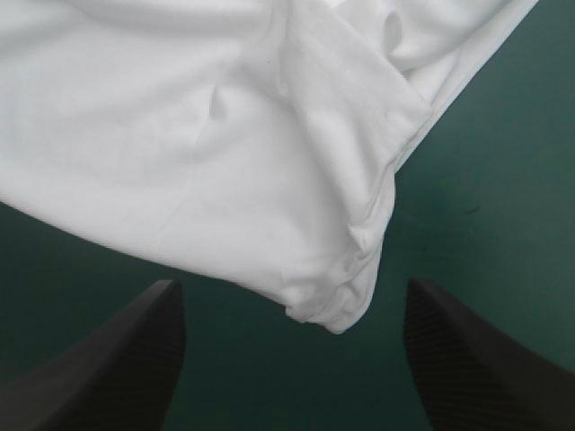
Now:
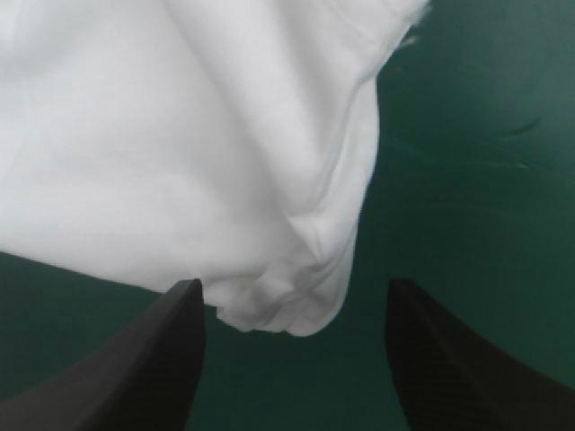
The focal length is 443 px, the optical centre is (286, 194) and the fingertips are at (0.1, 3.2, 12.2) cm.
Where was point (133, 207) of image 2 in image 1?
[248, 236]
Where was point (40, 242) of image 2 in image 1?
[185, 254]
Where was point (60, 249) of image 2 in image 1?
[198, 258]
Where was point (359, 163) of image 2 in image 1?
[385, 207]
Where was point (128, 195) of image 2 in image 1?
[246, 229]
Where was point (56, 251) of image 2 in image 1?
[194, 260]
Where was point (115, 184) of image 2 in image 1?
[239, 222]
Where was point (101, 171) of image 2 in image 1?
[232, 215]
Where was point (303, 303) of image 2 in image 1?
[346, 296]
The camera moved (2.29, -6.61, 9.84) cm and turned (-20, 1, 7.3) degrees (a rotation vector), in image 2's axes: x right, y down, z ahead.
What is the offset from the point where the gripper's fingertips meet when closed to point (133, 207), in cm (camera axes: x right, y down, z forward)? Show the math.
In image 1: (248, 236)
Lens distortion: small
Corrected for the turn = (248, 236) rotated by (20, -1, -7.3) degrees = (235, 84)
Shift in y = 84 − 207 = -123 px
Pixels from centre = 84 − 194 = -110 px
Depth = (focal length × move down − pixels from centre × move ahead) ÷ shift = (443 × (-6.61) − (-110) × 9.84) ÷ (-123) = (-2928.23 − (-1082.4)) ÷ (-123) = -1845.83 ÷ (-123) = 15.0 cm
Right of the camera = (x − centre x) × depth ÷ focal length = (133 − 286) × 15.0 ÷ 443 = -5.2 cm
Down from the camera = (y − centre y) × depth ÷ focal length = (207 − 194) × 15.0 ÷ 443 = 0.4 cm
From the fingertips = (right, down, depth) − fingertips = (-5.2, 0.4, 15.0) − (0.1, 3.2, 12.2) = (-5.3, -2.8, 2.8) cm
Is that point where the fingertips would close? no
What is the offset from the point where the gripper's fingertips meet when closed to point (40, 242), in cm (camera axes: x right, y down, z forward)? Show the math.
In image 1: (185, 254)
Lens distortion: small
Corrected for the turn = (185, 254) rotated by (20, -1, -7.3) degrees = (174, 111)
Shift in x = 174 − 40 = 134 px
Pixels from centre = 174 − 286 = -112 px
Depth = (focal length × move right − pixels from centre × move ahead) ÷ shift = (443 × 2.29 − (-112) × 9.84) ÷ 134 = (1014.47 − (-1102.08)) ÷ 134 = 2116.55 ÷ 134 = 15.8 cm
Right of the camera = (x − centre x) × depth ÷ focal length = (40 − 286) × 15.8 ÷ 443 = -8.8 cm
Down from the camera = (y − centre y) × depth ÷ focal length = (242 − 194) × 15.8 ÷ 443 = 1.7 cm
From the fingertips = (right, down, depth) − fingertips = (-8.8, 1.7, 15.8) − (0.1, 3.2, 12.2) = (-8.9, -1.5, 3.6) cm
Is that point where the fingertips would close? no
